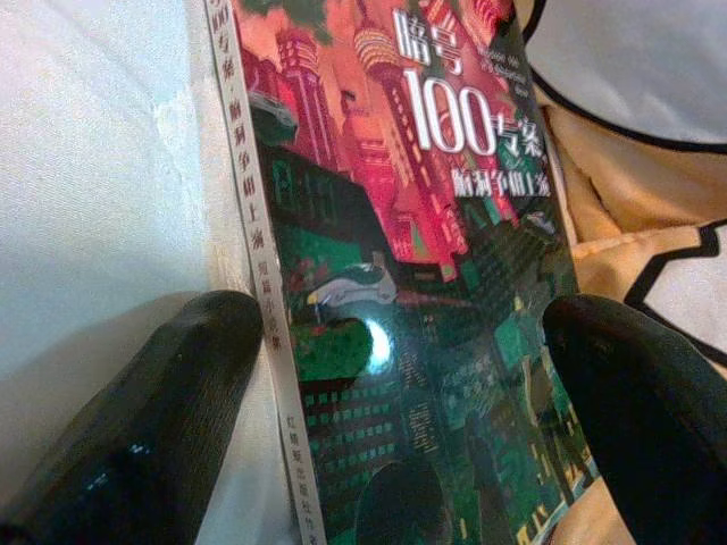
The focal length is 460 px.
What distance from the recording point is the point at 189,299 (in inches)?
3.68

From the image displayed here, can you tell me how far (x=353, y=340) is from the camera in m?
0.107

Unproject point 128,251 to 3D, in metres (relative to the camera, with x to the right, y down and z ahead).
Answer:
(-0.044, -0.004, 0.084)

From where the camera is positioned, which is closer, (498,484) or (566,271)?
(498,484)

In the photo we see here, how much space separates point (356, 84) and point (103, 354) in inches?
3.32

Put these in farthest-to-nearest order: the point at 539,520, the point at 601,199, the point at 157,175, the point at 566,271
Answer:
the point at 601,199 > the point at 566,271 > the point at 539,520 > the point at 157,175

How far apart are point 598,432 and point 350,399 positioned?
0.164ft

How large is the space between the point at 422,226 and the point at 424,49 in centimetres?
5.7

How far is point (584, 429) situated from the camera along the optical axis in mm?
84

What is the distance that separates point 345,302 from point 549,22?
19.1cm

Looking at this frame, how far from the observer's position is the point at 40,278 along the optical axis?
0.073 m

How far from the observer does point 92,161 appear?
0.081 metres

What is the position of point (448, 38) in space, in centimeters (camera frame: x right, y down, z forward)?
(2.6, -7.7, 15.1)

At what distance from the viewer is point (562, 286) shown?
0.184 m

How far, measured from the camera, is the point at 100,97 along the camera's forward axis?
0.274 ft

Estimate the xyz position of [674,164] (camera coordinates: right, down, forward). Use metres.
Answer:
(0.146, -0.052, 0.221)

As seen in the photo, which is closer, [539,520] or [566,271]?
[539,520]

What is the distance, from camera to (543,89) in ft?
0.777

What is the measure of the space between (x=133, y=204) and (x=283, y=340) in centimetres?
3.9

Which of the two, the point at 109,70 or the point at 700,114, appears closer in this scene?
the point at 109,70

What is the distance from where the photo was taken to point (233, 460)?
3.73 inches

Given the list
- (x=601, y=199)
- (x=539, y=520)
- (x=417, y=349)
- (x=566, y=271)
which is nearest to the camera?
(x=417, y=349)

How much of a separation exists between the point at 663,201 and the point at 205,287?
226 millimetres
